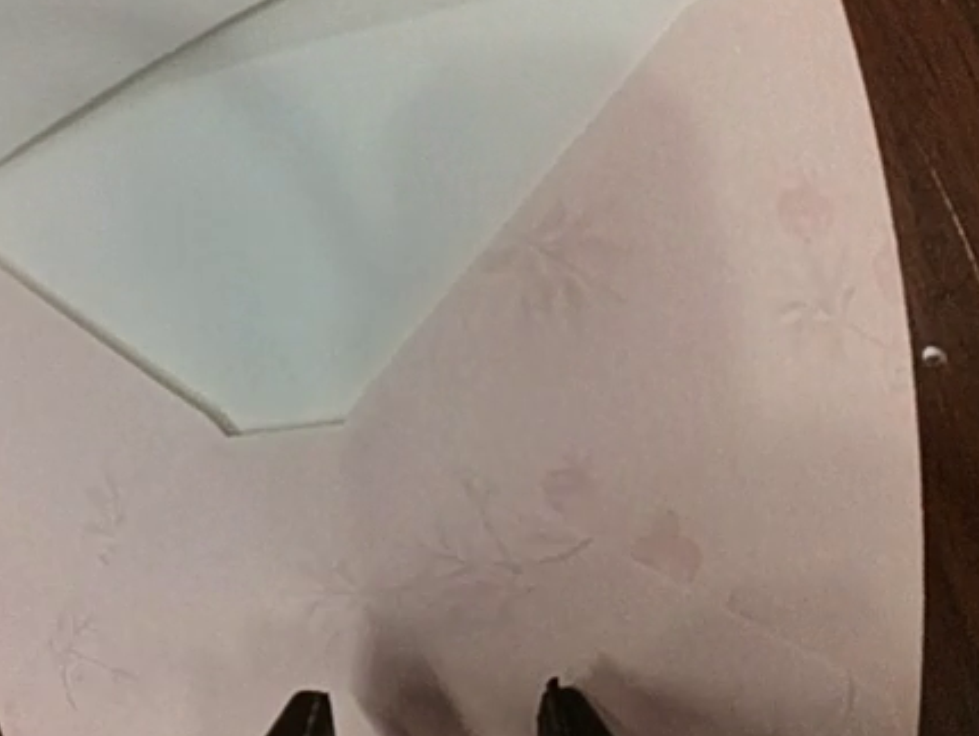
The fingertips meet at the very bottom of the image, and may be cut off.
- How far is the envelope seen at (x=429, y=354) beyond where the jaws currently end, along the gripper axis in cm?
- approximately 2.5 cm
- Would the gripper have to move left or right to meet the paper seen at (x=627, y=477)?
- right
- how far to strafe and how far to raise or lower to aim at the envelope seen at (x=429, y=354)
Use cm.
- 0.1 cm left / 4.3 cm up
